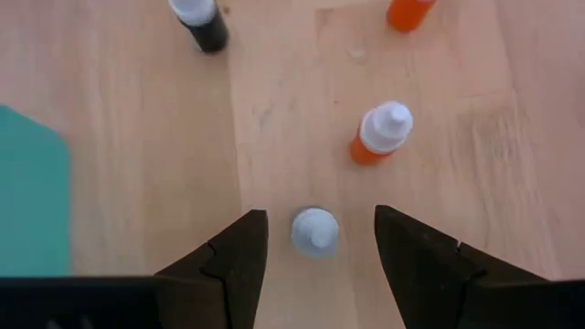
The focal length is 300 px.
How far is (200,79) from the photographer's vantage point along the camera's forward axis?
0.151m

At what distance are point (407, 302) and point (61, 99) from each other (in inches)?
7.17

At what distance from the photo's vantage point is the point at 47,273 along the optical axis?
0.433 feet

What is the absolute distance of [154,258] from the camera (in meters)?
0.136

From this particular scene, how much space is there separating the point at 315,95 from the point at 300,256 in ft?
0.254

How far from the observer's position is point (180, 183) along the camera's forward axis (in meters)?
0.142

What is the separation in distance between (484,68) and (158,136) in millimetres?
166

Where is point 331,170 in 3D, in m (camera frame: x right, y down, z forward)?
(0.018, 0.002, 0.140)

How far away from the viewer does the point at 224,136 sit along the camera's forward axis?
14.5 cm

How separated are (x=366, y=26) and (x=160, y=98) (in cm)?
11.2

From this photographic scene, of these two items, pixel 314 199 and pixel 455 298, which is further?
pixel 314 199

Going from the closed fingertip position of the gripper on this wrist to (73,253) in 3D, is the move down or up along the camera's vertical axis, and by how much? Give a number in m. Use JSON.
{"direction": "down", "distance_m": 0.023}

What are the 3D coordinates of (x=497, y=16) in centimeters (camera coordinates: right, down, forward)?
(10.5, -7.7, 15.1)

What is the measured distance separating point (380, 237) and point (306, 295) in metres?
0.051

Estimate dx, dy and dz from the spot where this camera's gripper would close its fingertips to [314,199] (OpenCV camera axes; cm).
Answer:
(-0.1, -0.3, 2.9)

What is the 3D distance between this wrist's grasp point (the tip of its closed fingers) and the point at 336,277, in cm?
4.0

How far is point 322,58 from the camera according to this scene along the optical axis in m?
0.150

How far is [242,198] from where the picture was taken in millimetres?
140

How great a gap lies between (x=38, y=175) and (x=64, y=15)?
90 mm

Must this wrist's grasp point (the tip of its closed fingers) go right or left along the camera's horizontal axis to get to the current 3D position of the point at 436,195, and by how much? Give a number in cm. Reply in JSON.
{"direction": "right", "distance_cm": 5.5}

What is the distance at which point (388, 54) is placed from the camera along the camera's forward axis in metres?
0.150

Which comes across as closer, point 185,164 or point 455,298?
point 455,298

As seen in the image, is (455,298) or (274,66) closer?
(455,298)

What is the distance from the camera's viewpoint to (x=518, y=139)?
139mm

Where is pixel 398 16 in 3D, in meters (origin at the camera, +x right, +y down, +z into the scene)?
(0.051, -0.073, 0.144)
